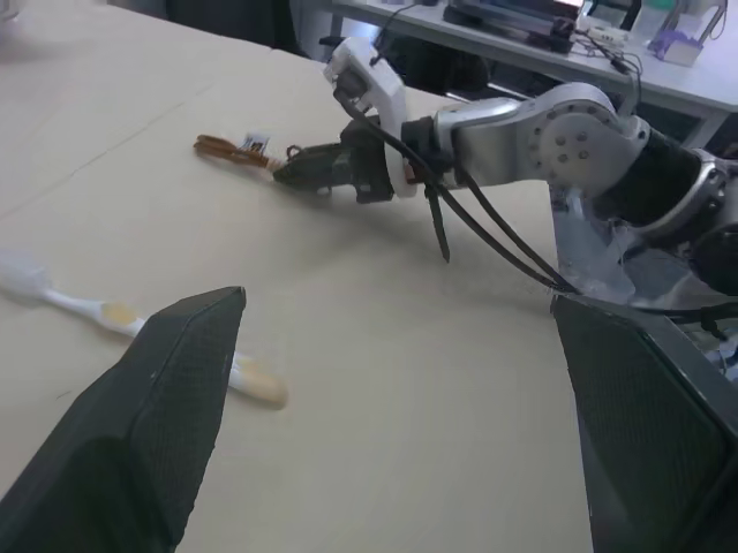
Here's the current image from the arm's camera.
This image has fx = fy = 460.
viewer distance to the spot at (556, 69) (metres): 1.002
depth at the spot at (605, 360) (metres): 0.080
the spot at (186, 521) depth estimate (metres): 0.071
